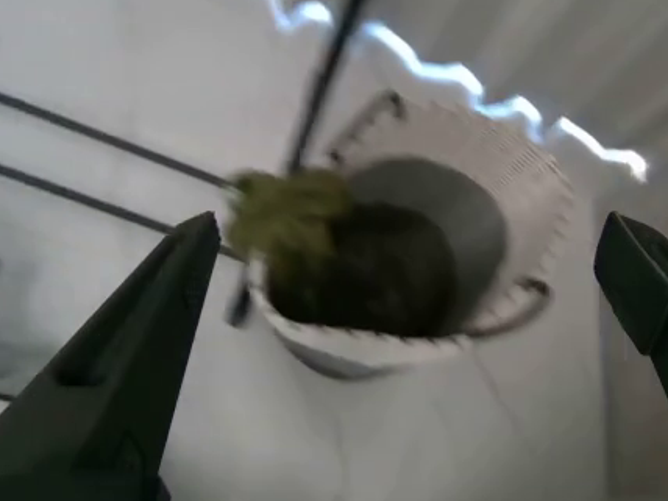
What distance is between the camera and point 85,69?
112.8cm

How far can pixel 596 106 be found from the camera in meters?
1.328

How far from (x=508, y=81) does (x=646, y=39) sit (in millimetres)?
342

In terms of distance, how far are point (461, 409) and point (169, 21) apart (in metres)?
1.126

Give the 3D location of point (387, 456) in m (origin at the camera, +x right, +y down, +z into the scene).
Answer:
(0.108, 0.408, 0.998)

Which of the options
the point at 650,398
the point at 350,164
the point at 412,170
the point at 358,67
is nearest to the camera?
the point at 350,164

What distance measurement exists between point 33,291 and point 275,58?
757 mm

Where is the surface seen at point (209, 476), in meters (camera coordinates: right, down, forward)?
(-0.217, 0.401, 0.913)

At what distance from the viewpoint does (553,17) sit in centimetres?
112.1

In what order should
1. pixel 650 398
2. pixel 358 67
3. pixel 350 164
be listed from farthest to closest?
pixel 358 67 → pixel 650 398 → pixel 350 164

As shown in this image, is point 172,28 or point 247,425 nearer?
point 247,425

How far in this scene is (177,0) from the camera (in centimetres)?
125.5

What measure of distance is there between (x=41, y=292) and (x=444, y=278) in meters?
0.760

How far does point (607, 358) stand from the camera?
3.923ft

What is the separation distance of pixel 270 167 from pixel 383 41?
1.702 ft

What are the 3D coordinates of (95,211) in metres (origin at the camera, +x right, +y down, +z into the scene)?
(-0.464, -0.077, 1.021)

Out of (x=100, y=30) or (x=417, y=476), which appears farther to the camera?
(x=100, y=30)

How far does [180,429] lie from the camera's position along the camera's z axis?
3.033 feet

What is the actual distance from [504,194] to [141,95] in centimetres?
80.9

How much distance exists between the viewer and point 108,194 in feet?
3.410

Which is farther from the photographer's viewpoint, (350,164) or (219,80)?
(219,80)

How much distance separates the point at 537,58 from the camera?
1238 millimetres

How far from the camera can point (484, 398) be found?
1091 mm
